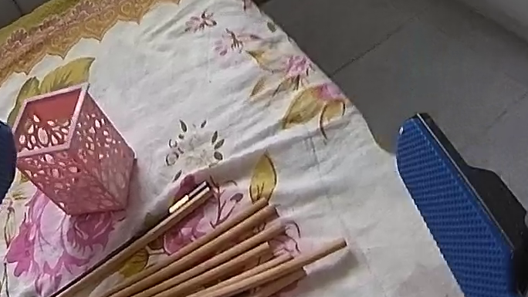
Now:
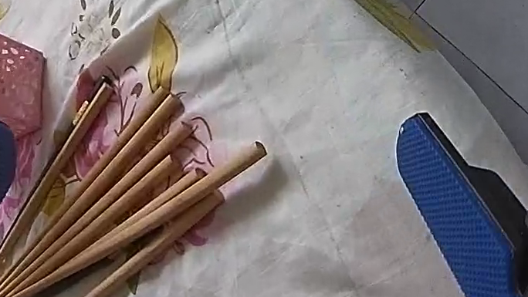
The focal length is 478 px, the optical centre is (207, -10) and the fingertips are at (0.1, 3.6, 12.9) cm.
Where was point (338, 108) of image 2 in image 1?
[396, 223]
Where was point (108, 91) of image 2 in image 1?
[209, 194]
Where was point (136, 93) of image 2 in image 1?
[235, 200]
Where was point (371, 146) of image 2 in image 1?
[418, 246]
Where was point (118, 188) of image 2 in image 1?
[210, 263]
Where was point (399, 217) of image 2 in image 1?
[430, 284]
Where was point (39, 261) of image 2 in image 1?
out of view
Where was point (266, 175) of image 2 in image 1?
[342, 259]
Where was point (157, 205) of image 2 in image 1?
[248, 276]
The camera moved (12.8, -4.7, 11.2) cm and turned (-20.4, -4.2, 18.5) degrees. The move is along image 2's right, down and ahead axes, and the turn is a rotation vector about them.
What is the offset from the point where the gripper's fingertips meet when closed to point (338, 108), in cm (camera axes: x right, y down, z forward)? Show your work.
In image 1: (396, 223)
Lens distortion: too large to triangulate
Depth: about 19.9 cm
Right of the camera: about 5.7 cm
Down from the camera: about 5.1 cm
Offset = (right, down, depth) - fingertips = (5.7, 5.1, 19.9) - (0.1, 3.6, 12.9) = (5.6, 1.5, 7.0) cm
Between the fingers? no
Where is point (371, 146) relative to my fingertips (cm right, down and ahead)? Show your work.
In image 1: (418, 246)
Lens distortion: too large to triangulate
Depth: about 18.1 cm
Right of the camera: about 6.7 cm
Down from the camera: about 6.4 cm
Offset = (right, down, depth) - fingertips = (6.7, 6.4, 18.1) - (0.1, 3.6, 12.9) = (6.6, 2.8, 5.2) cm
Between the fingers? no
